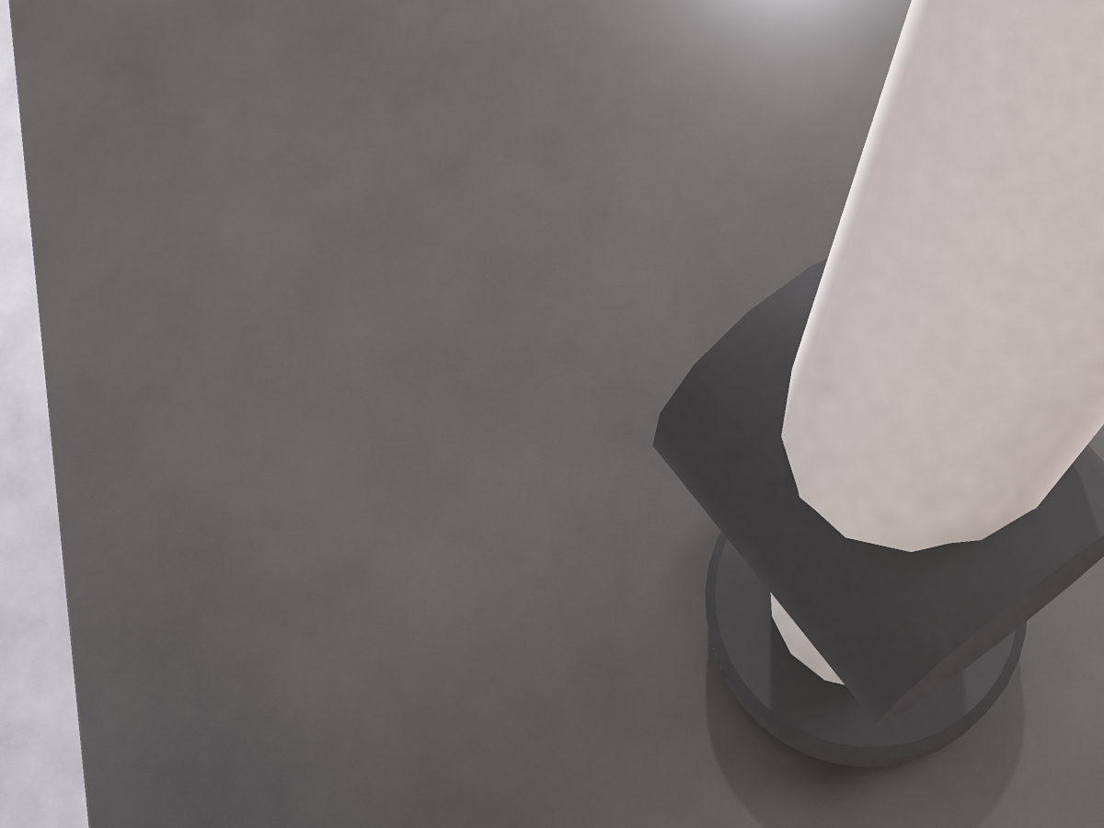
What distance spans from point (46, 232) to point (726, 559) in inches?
14.42

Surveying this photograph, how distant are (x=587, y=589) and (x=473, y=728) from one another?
7.2 cm

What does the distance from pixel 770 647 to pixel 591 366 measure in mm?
152

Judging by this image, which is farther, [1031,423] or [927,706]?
[927,706]

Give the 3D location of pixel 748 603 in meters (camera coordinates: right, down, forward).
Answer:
(0.074, 0.072, 0.548)

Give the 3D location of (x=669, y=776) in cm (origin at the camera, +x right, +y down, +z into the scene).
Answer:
(4.6, 14.1, 56.5)

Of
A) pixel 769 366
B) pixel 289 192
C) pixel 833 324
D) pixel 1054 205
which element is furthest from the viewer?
pixel 289 192

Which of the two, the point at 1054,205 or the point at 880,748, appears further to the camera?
the point at 880,748

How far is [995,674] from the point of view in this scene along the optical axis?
525 mm

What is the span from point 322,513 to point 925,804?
27.2 cm

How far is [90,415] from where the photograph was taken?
0.656 metres

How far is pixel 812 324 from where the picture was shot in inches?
13.10

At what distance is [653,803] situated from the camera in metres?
0.563

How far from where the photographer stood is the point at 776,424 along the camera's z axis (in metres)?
0.371

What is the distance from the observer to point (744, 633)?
0.544 meters

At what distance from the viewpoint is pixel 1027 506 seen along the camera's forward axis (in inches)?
13.44

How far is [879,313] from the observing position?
0.923 ft

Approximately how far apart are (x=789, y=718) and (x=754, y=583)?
5.2 centimetres

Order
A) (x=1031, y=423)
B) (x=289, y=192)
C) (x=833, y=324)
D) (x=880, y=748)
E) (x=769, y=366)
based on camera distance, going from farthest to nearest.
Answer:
(x=289, y=192), (x=880, y=748), (x=769, y=366), (x=833, y=324), (x=1031, y=423)

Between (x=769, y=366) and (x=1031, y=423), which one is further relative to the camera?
(x=769, y=366)

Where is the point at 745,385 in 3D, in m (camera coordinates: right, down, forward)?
(0.050, -0.007, 0.376)

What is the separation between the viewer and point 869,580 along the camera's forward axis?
358 millimetres

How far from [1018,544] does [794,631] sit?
15.6cm
